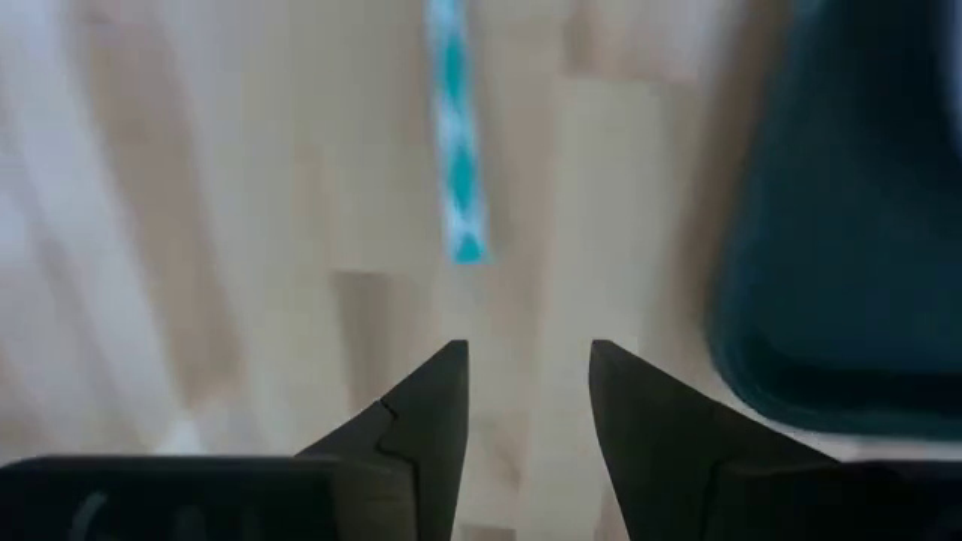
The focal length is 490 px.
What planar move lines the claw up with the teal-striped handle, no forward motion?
left: 2.0 centimeters / up: 4.1 centimeters

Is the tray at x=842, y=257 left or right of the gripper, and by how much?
right: 12.2 centimeters

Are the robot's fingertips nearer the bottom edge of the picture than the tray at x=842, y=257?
yes

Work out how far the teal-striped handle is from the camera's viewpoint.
16.9 centimeters

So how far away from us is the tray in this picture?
17.9 centimeters

